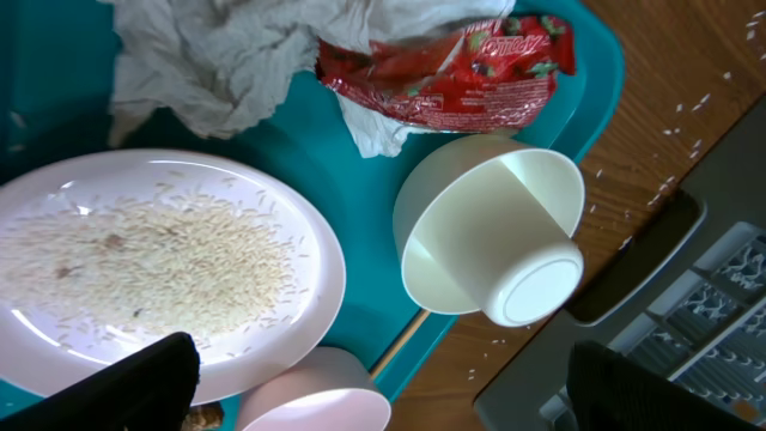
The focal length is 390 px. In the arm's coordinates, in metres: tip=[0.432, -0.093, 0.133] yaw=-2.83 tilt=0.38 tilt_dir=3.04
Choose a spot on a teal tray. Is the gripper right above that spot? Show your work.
Teal tray: at (60, 43)
Where the gripper would land: (291, 138)
Gap right in the image ~ -0.082 m
Gap up in the image ~ 0.051 m
Image right, in the arm's axes = (cos(yaw), sin(yaw)) = (cos(-2.83), sin(-2.83)) = (-0.952, -0.307)
Image up, in the arm's axes = (-sin(yaw), cos(yaw)) = (0.307, -0.952)
Move = gap right * image right + gap up * image up = -0.082 * (-0.952, -0.307) + 0.051 * (0.307, -0.952) = (0.094, -0.023) m
Goal = tip + move = (0.432, -0.093) + (0.094, -0.023) = (0.526, -0.116) m
Distance to move = sqrt(0.094**2 + (-0.023)**2) = 0.097 m
Lined up (within 0.02 m)? 0.097 >= 0.02, so no
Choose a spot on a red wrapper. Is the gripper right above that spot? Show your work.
Red wrapper: at (467, 83)
Where the gripper would land: (291, 138)
Gap right in the image ~ 0.086 m
Gap up in the image ~ 0.027 m
Image right, in the arm's axes = (cos(yaw), sin(yaw)) = (cos(-2.83), sin(-2.83)) = (-0.952, -0.307)
Image up, in the arm's axes = (-sin(yaw), cos(yaw)) = (0.307, -0.952)
Move = gap right * image right + gap up * image up = 0.086 * (-0.952, -0.307) + 0.027 * (0.307, -0.952) = (-0.074, -0.052) m
Goal = tip + move = (0.432, -0.093) + (-0.074, -0.052) = (0.358, -0.145) m
Distance to move = sqrt((-0.074)**2 + (-0.052)**2) = 0.090 m
Lined up (within 0.02 m)? 0.090 >= 0.02, so no
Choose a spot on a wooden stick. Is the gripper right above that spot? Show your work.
Wooden stick: at (415, 322)
Where the gripper would land: (291, 138)
Gap right in the image ~ 0.080 m
Gap up in the image ~ -0.173 m
Image right, in the arm's axes = (cos(yaw), sin(yaw)) = (cos(-2.83), sin(-2.83)) = (-0.952, -0.307)
Image up, in the arm's axes = (-sin(yaw), cos(yaw)) = (0.307, -0.952)
Move = gap right * image right + gap up * image up = 0.080 * (-0.952, -0.307) + (-0.173) * (0.307, -0.952) = (-0.129, 0.140) m
Goal = tip + move = (0.432, -0.093) + (-0.129, 0.140) = (0.303, 0.047) m
Distance to move = sqrt((-0.129)**2 + 0.140**2) = 0.190 m
Lined up (within 0.02 m)? 0.190 >= 0.02, so no
